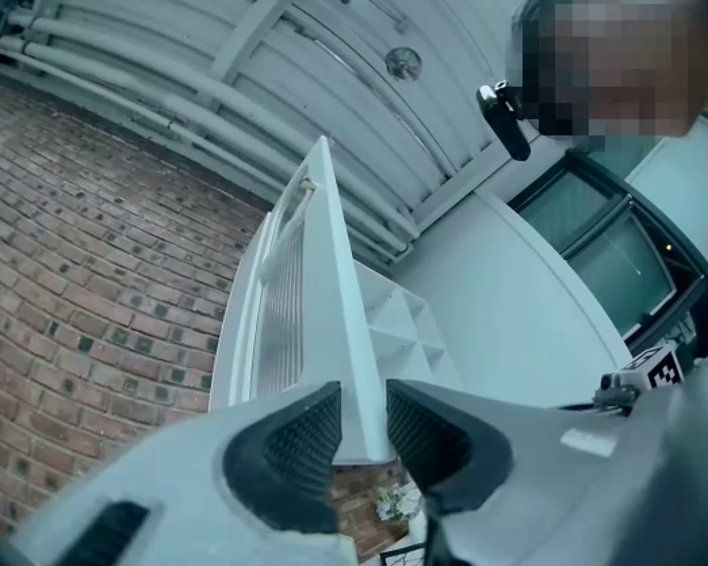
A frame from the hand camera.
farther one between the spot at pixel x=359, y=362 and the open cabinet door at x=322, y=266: open cabinet door at x=322, y=266
